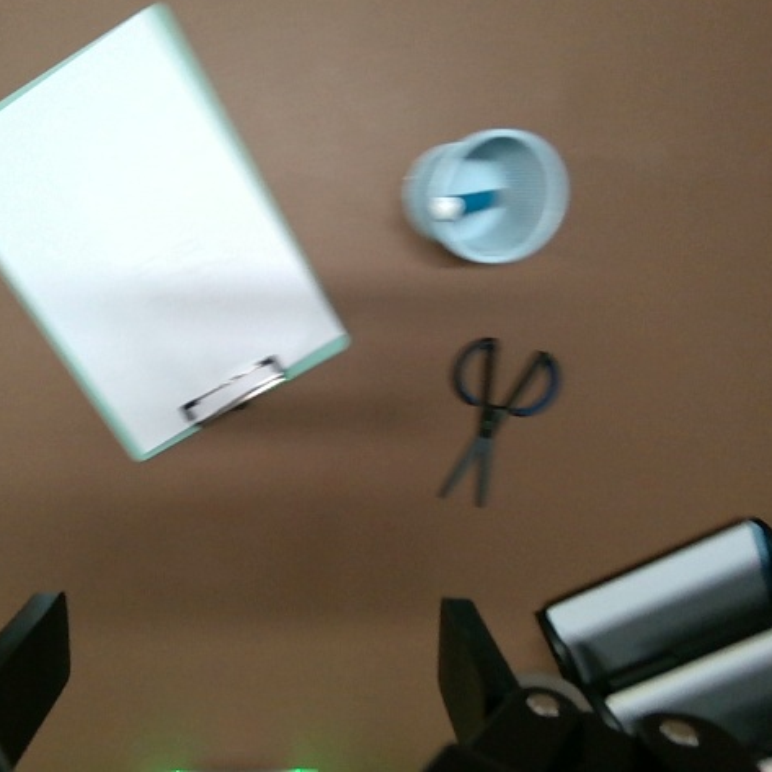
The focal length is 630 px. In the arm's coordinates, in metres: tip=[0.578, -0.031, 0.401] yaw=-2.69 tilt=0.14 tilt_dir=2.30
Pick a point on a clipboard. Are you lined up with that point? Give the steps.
Clipboard: pixel (106, 185)
Where the gripper would land: (265, 338)
Gap right in the image ≈ -0.125 m
Gap up in the image ≈ 0.129 m
Image right, in the arm's axes = (cos(yaw), sin(yaw)) = (cos(-2.69), sin(-2.69)) = (-0.900, -0.436)
Image up, in the arm's axes = (-sin(yaw), cos(yaw)) = (0.436, -0.900)
Move = gap right × image right + gap up × image up = -0.125 × (-0.900, -0.436) + 0.129 × (0.436, -0.900) = (0.169, -0.062) m
Target = tip + move = (0.578, -0.031) + (0.169, -0.062) = (0.747, -0.093) m
Distance to move = √(0.169² + (-0.062)²) = 0.180 m
Lined up (within 0.02 m)? 0.180 ≥ 0.02, so no
